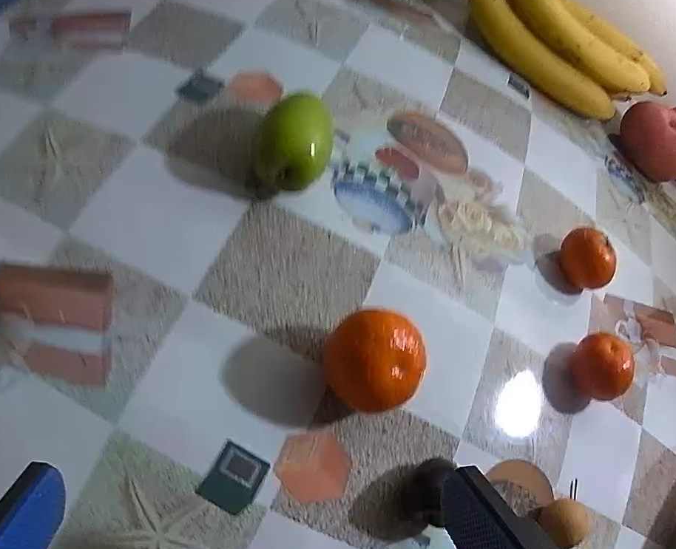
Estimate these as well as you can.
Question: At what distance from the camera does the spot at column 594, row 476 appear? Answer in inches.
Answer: 8.1 in

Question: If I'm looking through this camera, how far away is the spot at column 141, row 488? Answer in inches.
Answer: 5.6 in

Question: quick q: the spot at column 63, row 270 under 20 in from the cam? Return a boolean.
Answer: True

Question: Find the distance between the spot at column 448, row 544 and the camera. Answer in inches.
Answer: 6.6 in

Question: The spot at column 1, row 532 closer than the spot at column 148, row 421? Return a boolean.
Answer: True

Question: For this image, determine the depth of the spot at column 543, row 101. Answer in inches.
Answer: 13.0 in

